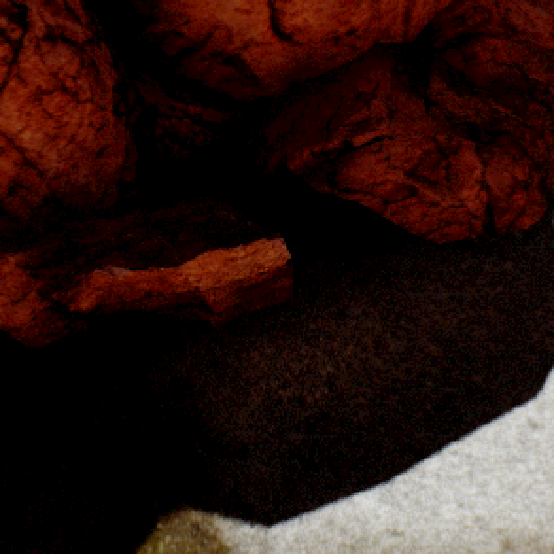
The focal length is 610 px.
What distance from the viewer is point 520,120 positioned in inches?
580

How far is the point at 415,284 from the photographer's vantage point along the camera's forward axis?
43.1 ft

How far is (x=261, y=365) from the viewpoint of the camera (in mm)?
11330

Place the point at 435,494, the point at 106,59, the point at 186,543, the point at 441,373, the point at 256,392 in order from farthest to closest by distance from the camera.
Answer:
the point at 106,59, the point at 441,373, the point at 256,392, the point at 435,494, the point at 186,543

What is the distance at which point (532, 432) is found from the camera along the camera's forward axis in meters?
11.1

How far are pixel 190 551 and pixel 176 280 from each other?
12.7ft

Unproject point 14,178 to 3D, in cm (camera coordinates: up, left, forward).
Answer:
(215, 556, 1266)

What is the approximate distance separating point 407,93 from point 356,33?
106 inches

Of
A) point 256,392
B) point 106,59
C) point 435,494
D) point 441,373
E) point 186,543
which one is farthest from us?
point 106,59

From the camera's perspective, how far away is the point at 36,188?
13.0 m

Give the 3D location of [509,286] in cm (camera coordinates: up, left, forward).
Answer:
(-10, -507, 1337)

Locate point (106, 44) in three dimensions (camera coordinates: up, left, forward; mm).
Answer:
(5505, 4003, 13527)

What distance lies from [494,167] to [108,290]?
31.0 feet

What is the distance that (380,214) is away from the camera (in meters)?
14.0

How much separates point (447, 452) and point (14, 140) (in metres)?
10.3

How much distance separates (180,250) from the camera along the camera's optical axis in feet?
33.8

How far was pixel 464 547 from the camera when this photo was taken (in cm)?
975

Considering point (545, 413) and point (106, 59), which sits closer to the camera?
point (545, 413)

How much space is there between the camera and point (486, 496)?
10.3m

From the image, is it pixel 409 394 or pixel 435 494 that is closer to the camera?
pixel 435 494

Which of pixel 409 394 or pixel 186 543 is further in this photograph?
pixel 409 394

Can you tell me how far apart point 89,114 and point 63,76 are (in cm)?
98

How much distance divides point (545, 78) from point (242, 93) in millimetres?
8247
